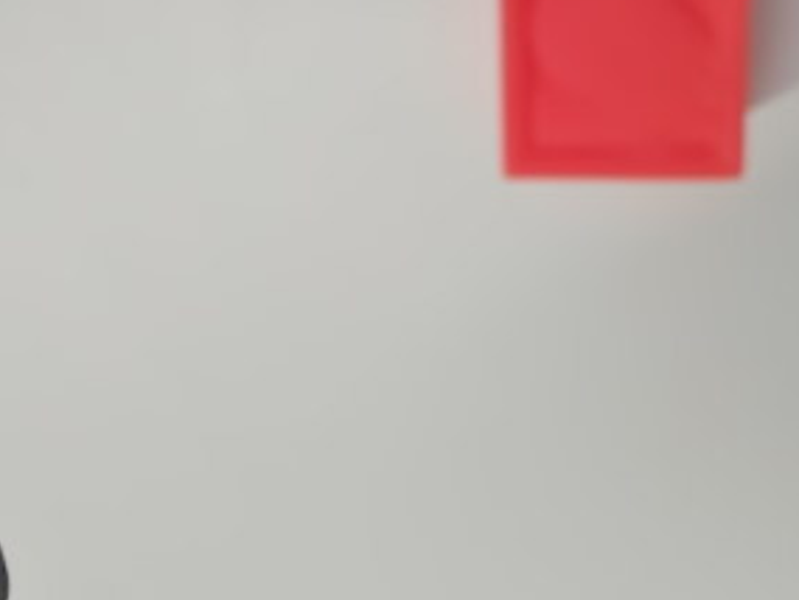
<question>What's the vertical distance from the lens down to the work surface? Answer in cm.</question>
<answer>35.3 centimetres.</answer>
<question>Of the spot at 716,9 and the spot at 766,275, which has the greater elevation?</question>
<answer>The spot at 716,9.</answer>
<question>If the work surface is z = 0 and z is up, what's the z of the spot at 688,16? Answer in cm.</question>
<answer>4.7 centimetres.</answer>
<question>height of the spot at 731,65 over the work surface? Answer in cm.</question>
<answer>4.8 centimetres.</answer>
